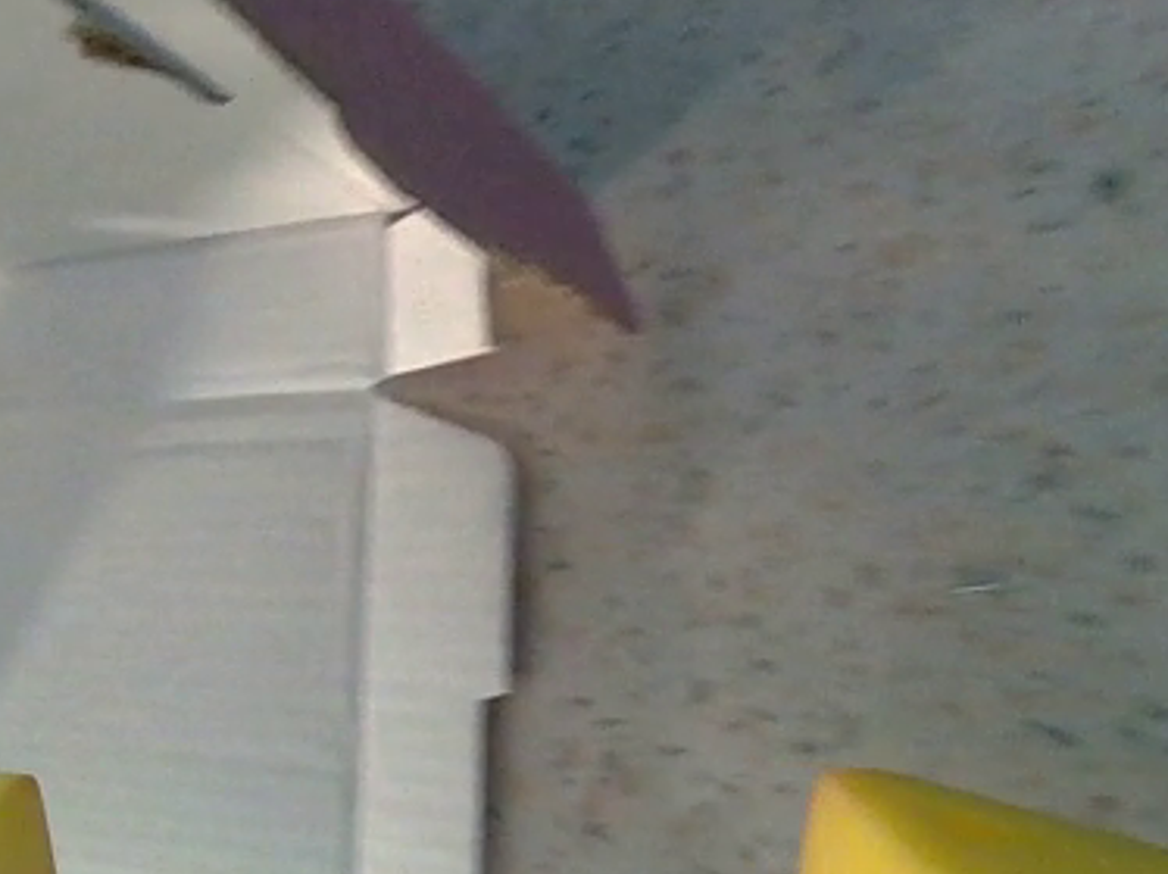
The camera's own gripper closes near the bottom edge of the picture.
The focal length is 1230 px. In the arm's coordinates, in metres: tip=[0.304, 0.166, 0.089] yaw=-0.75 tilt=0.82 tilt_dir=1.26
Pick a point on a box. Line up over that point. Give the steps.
Box: pixel (132, 266)
Where the gripper would land: (668, 778)
Gap right in the picture ≈ -0.090 m
Gap up in the picture ≈ 0.087 m
Picture right, in the arm's axes = (cos(yaw), sin(yaw)) = (cos(-0.75), sin(-0.75)) = (0.732, -0.682)
Picture up, in the arm's axes = (-sin(yaw), cos(yaw)) = (0.682, 0.732)
Move = gap right × picture right + gap up × picture up = -0.090 × (0.732, -0.682) + 0.087 × (0.682, 0.732) = (-0.007, 0.125) m
Target = tip + move = (0.304, 0.166) + (-0.007, 0.125) = (0.297, 0.291) m
Length of the move = √((-0.007)² + 0.125²) = 0.125 m
Lined up before moving (within 0.02 m)? 0.125 ≥ 0.02, so no
